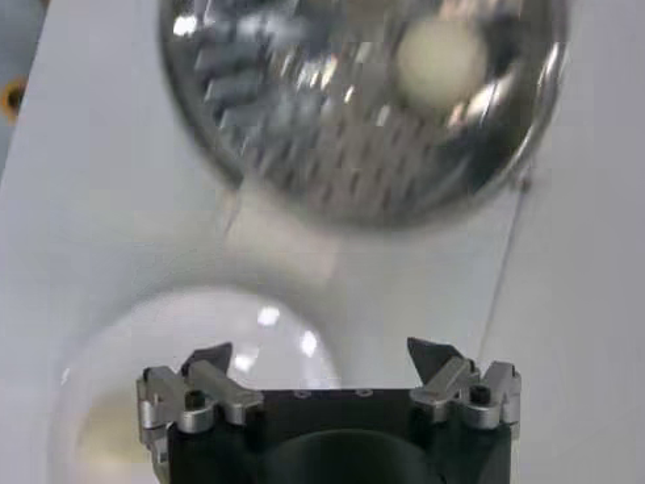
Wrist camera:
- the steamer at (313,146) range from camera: 35 centimeters.
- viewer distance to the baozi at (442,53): 34 centimeters.
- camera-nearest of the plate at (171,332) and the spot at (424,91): The spot at (424,91).
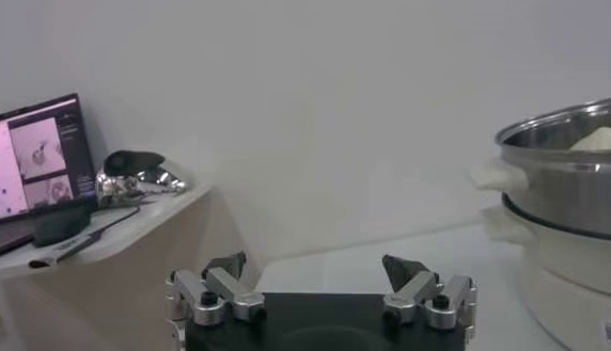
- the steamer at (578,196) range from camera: 28 centimeters.
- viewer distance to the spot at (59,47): 75 centimeters.
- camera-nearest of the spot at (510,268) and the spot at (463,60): The spot at (510,268).
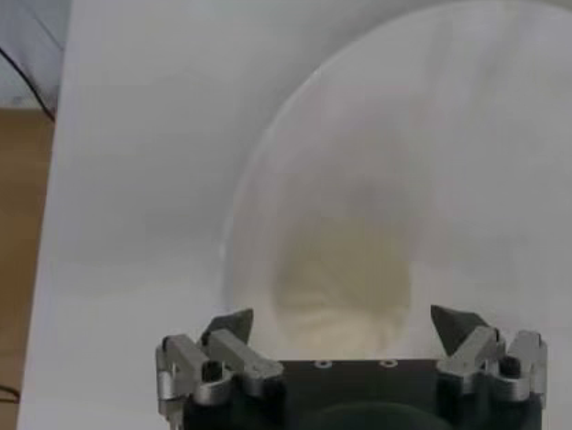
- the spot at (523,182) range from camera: 27 centimeters.
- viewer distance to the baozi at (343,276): 27 centimeters.
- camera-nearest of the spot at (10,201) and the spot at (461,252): The spot at (461,252).
